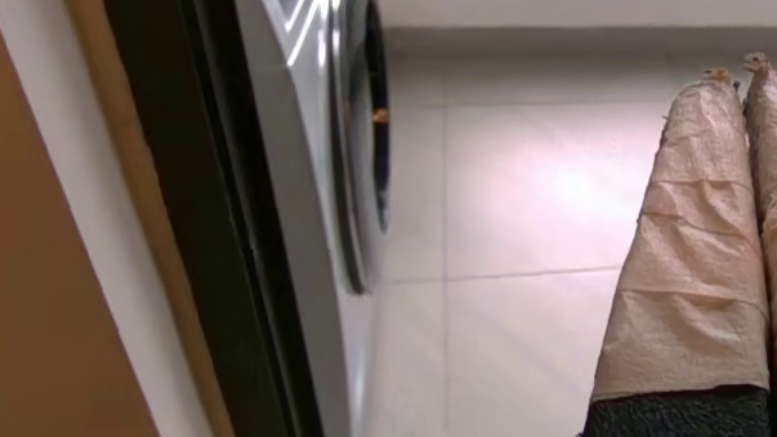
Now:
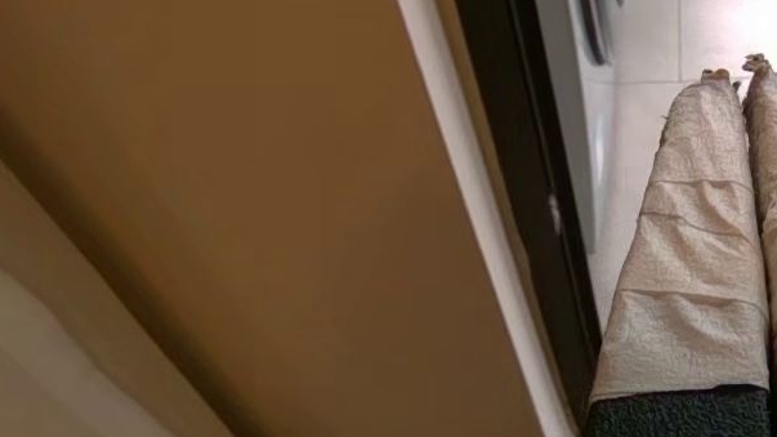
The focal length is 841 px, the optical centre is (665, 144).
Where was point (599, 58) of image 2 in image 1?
[358, 286]
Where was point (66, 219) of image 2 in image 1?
out of view
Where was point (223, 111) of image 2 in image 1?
out of view
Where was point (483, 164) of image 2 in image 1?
out of view
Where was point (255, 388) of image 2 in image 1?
out of view
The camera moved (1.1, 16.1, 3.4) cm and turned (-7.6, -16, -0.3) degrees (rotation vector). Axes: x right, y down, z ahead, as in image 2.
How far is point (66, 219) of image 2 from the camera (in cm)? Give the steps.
In image 1: out of view, so can't triangulate
Depth by eye ≈ 62.0 cm
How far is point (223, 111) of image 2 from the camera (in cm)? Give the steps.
In image 1: out of view, so can't triangulate
Depth by eye ≈ 55.2 cm
